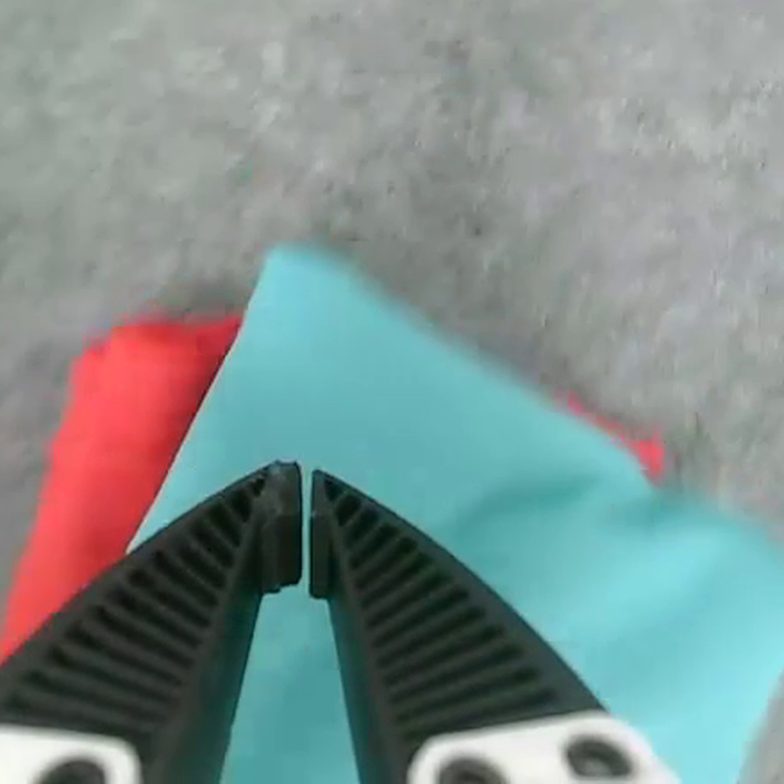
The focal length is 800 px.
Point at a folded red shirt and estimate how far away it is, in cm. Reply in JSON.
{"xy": [109, 465], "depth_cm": 16.2}
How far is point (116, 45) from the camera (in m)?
0.190
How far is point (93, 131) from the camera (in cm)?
18.7
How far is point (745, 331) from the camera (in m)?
0.259
